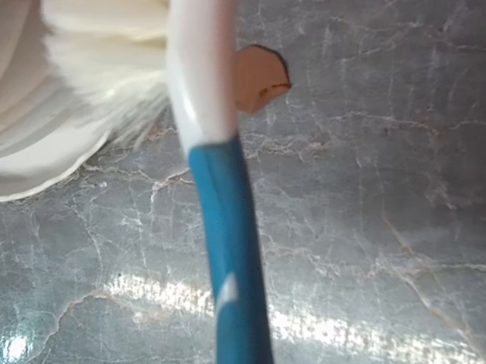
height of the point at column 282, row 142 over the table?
around 0.000 meters
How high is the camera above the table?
around 0.217 meters
